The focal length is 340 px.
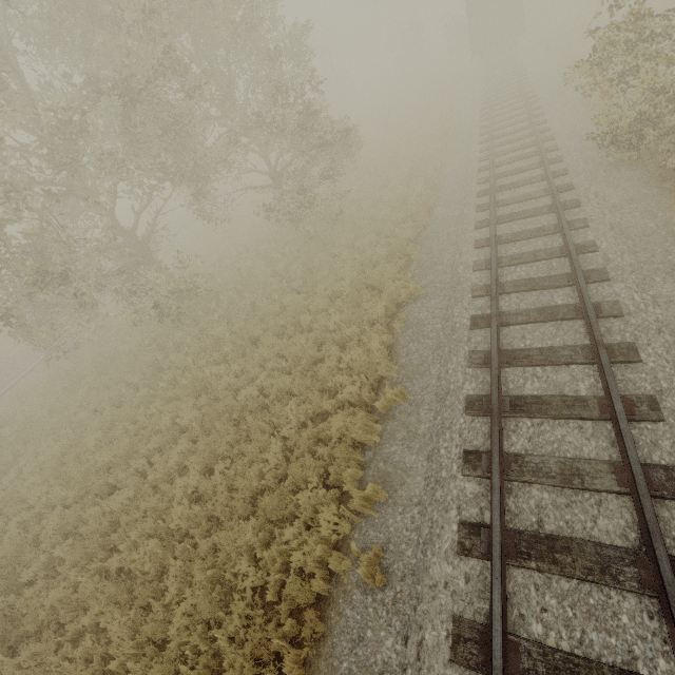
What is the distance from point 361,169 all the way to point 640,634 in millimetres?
20993

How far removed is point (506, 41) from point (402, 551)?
33342 mm

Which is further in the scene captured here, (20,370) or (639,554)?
(20,370)

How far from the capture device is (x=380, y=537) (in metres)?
4.98

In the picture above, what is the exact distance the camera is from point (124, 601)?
6352 millimetres

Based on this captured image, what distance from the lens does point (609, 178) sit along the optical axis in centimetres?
916

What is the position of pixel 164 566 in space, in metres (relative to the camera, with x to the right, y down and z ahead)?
(-3.43, 4.53, 6.67)

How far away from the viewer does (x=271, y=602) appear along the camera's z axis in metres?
5.44

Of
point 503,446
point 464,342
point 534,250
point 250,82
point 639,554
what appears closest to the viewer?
point 639,554

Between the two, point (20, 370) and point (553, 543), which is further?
point (20, 370)

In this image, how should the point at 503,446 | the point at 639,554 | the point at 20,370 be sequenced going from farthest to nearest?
the point at 20,370 → the point at 503,446 → the point at 639,554

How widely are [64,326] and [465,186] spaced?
15891 millimetres

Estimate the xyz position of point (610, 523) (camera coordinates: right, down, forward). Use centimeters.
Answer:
(319, 218, 395)

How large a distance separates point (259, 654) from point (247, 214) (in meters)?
23.3

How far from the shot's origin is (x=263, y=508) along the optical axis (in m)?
6.62

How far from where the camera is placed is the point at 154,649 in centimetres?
538

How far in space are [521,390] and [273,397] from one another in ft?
17.7

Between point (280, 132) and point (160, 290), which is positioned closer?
point (160, 290)

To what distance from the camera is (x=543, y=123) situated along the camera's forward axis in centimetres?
1327

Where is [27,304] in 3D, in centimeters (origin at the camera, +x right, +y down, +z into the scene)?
(-1123, -121, 1224)

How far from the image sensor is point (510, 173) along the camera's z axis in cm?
1120

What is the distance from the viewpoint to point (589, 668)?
127 inches
